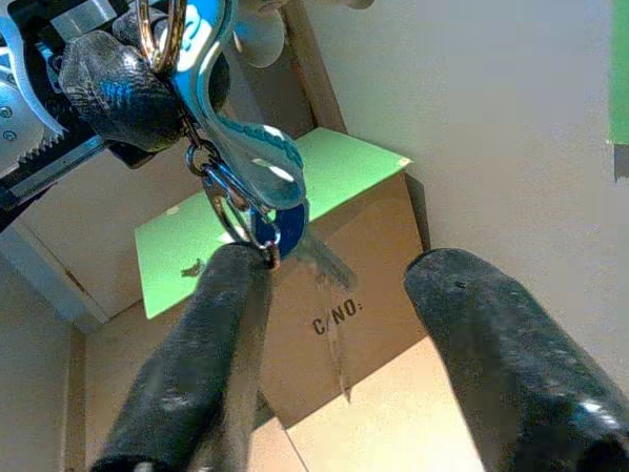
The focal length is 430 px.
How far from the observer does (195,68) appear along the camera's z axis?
0.091 metres

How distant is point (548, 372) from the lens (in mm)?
60

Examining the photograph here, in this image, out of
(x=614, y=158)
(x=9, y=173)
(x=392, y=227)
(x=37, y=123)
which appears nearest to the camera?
(x=9, y=173)

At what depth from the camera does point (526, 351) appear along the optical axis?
0.208 ft

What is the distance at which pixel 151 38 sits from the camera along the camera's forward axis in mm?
94

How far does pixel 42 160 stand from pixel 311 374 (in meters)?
0.946

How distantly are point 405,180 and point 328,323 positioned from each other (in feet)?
1.215

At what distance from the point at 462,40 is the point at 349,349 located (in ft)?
2.324

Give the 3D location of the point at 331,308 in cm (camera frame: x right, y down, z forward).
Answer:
(3.8, 16.5, 96.0)

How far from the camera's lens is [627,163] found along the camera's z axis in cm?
49.5

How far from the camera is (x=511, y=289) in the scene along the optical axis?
0.079m

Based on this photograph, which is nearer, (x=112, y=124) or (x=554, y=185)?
(x=112, y=124)

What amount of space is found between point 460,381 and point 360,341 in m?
0.975

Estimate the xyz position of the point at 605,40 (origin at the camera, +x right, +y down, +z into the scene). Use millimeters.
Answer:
(308, -208, 445)

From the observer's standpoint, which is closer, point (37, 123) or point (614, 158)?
point (37, 123)

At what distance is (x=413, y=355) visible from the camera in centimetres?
107.4

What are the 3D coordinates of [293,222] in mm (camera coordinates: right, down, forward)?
(-6, -4, 113)

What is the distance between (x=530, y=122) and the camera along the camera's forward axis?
59.2 centimetres

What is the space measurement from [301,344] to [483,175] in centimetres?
54.0

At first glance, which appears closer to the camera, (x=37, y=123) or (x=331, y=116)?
(x=37, y=123)

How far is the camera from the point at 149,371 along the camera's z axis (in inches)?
2.45

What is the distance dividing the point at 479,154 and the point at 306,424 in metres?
0.765

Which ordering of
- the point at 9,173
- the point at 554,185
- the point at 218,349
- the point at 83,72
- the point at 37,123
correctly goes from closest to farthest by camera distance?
the point at 218,349, the point at 83,72, the point at 9,173, the point at 37,123, the point at 554,185
